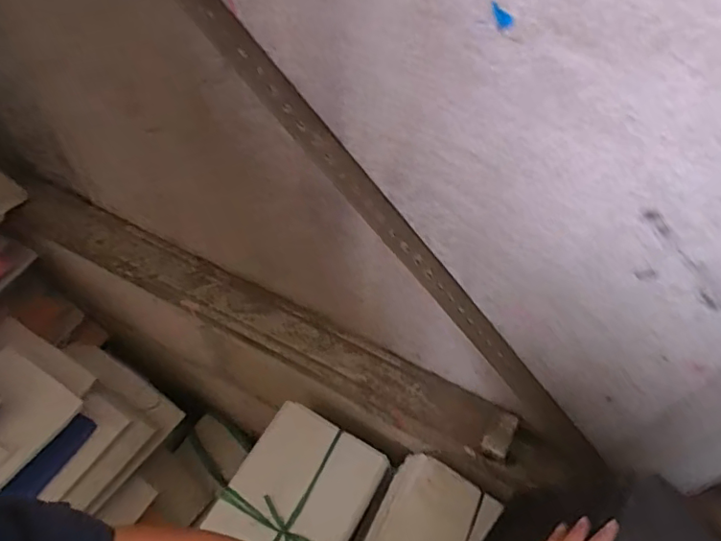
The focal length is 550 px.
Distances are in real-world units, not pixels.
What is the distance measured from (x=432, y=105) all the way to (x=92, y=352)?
87.3cm

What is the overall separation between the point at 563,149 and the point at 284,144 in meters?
0.27

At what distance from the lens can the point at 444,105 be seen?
1.333 ft

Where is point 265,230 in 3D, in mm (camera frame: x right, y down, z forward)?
(-121, -51, 699)

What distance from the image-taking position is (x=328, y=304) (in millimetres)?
719

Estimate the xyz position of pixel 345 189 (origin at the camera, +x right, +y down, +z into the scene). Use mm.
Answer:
(-13, -73, 497)

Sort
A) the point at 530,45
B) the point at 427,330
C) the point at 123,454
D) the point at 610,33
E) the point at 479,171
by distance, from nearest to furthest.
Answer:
the point at 610,33 → the point at 530,45 → the point at 479,171 → the point at 427,330 → the point at 123,454

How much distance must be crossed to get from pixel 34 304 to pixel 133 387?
21.9cm

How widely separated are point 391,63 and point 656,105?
0.578ft

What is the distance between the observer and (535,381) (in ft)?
2.00

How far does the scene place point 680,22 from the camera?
0.29 meters

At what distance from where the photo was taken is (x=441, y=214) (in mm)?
498

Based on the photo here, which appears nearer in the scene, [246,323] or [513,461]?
[513,461]

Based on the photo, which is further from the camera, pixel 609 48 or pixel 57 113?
pixel 57 113

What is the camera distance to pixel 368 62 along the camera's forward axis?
16.18 inches

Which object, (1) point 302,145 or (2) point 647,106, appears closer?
(2) point 647,106

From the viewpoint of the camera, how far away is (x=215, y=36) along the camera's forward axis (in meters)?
0.45

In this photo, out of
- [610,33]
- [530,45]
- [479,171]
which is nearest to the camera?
[610,33]

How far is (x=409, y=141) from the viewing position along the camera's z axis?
1.477 ft

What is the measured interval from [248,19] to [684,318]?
43.3 centimetres

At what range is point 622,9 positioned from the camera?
296 millimetres

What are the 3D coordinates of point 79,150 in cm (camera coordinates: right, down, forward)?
(-39.7, -17.0, 77.5)

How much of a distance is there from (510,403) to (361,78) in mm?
430
